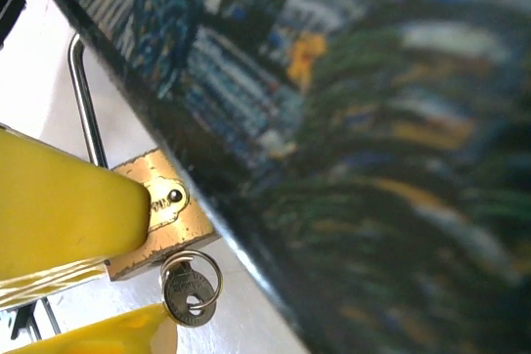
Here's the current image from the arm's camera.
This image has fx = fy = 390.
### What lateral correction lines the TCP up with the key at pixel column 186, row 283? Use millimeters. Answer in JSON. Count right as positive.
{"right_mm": -17}

